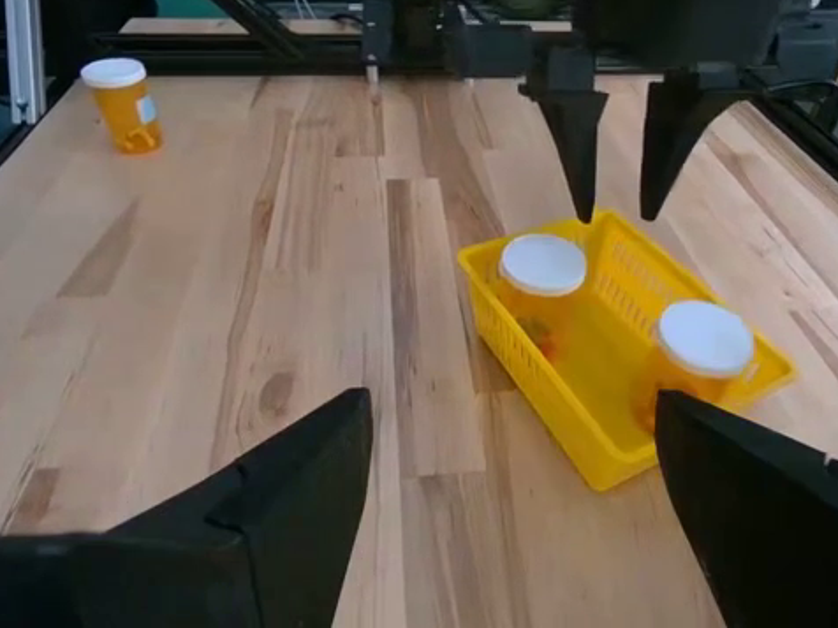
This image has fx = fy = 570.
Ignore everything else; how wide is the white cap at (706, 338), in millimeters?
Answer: Roughly 44 mm.
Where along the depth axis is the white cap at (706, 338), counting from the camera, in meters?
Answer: It's about 0.267 m away.
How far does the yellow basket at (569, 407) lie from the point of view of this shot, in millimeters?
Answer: Somewhere near 260 mm.
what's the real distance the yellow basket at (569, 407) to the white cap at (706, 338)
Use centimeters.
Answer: About 7.3 cm.
